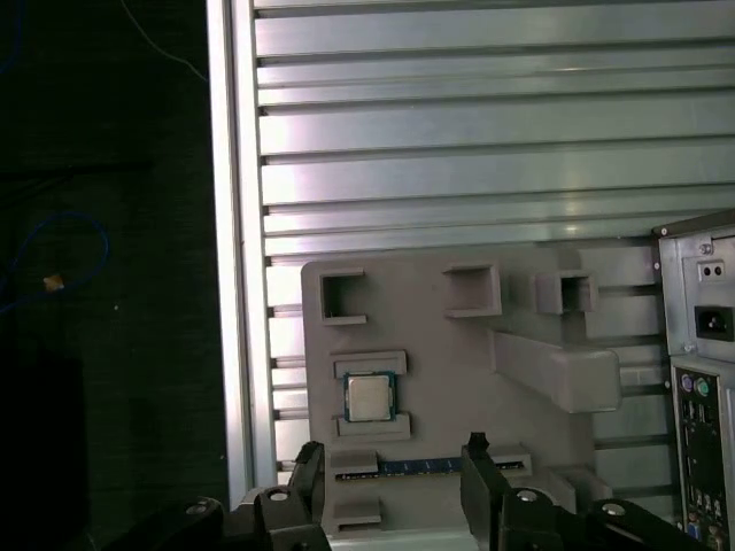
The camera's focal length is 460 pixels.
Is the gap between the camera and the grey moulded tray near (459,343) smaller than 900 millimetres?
Yes.
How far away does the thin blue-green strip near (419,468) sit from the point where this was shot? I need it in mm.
About 333 millimetres.
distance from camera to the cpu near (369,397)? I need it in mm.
Roughly 337 millimetres.
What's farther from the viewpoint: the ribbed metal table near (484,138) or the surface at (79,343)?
The surface at (79,343).
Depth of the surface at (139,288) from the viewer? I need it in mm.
Roughly 1208 millimetres.
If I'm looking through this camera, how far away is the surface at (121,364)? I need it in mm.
1199 millimetres or so.
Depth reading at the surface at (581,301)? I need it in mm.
The surface at (581,301) sits about 330 millimetres away.
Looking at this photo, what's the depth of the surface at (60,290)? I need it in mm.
That's 1207 millimetres.
